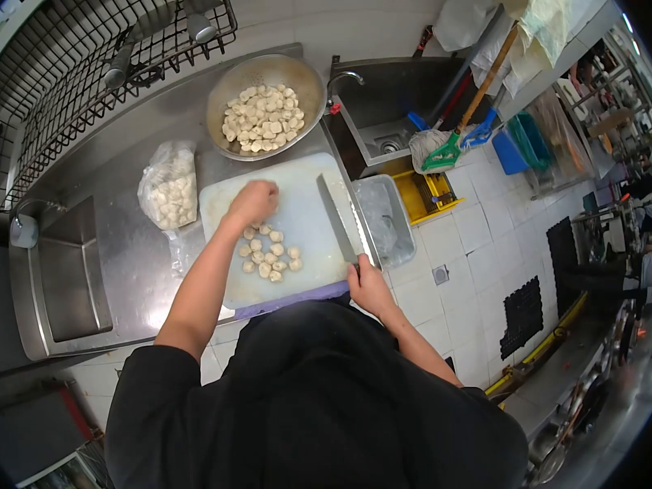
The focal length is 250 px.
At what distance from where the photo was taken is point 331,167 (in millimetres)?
650

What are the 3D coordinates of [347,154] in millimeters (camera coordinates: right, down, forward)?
(101, -400, 1068)

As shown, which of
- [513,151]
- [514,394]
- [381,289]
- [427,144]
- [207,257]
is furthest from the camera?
[513,151]

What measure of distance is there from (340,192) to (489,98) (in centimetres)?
84.8

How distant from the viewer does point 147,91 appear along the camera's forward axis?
0.477 meters

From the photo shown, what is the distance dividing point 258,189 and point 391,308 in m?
0.363

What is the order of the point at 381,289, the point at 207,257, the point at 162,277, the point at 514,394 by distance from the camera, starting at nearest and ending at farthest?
the point at 207,257
the point at 381,289
the point at 162,277
the point at 514,394

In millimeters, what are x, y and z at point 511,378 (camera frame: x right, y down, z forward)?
(1424, 1014, 1296)

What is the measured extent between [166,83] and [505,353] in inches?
100.01

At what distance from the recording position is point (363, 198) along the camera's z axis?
1068 mm

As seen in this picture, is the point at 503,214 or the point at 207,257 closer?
the point at 207,257

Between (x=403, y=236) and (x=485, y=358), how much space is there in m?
1.314

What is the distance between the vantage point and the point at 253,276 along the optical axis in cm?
60.1

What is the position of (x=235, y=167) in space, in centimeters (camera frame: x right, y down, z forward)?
(-26.0, -22.1, 66.7)

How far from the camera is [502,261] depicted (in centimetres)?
158.6

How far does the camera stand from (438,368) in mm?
413

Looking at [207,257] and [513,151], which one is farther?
[513,151]

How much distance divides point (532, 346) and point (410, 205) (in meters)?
1.694

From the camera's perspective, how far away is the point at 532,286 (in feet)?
5.155

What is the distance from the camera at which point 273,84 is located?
0.628 metres

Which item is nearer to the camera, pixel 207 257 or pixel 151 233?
pixel 207 257

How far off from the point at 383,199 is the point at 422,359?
783mm

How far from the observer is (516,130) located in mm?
1362
